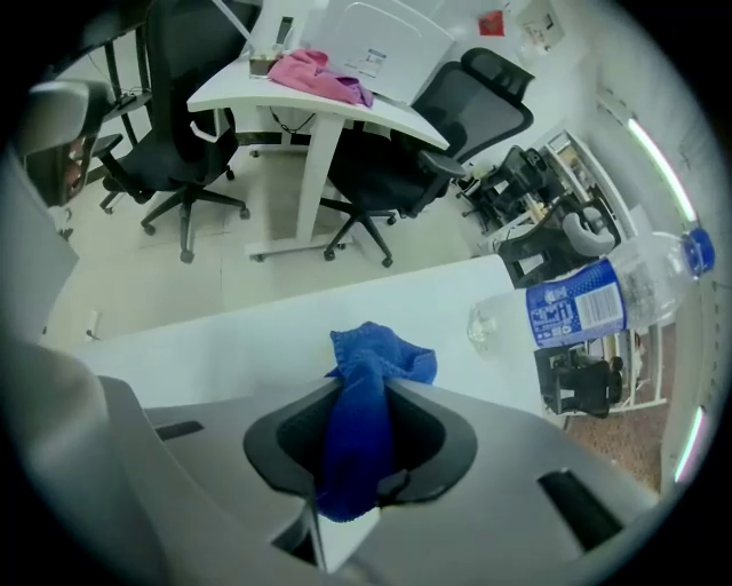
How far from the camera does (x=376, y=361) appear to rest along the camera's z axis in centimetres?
9.8

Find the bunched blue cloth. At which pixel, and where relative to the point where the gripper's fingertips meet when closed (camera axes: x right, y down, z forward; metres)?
(382, 362), offset (0.018, -0.007, -0.007)

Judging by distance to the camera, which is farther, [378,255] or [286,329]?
[378,255]

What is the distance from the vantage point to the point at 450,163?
1.481 feet

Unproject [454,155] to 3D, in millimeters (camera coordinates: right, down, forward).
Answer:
(405, -586, 608)

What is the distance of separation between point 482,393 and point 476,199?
2.924 m

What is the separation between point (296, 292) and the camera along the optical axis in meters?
0.852

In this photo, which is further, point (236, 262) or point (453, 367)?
point (236, 262)

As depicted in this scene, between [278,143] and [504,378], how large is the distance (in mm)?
1835

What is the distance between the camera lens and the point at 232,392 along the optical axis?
0.078 meters

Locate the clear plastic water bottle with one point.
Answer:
[607, 293]

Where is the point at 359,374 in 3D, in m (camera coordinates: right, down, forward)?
(-0.002, 0.050, 0.092)

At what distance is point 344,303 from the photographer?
0.412 ft

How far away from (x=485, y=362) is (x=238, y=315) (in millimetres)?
239

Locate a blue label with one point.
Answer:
(579,307)

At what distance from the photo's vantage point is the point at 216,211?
2.629ft

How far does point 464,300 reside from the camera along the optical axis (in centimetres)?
18.2

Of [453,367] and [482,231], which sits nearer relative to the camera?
[453,367]

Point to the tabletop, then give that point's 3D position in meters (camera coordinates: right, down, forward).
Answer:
(228,342), at (-0.083, 0.034, 0.087)

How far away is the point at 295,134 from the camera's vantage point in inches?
42.37

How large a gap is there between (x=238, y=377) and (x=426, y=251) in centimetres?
147.6
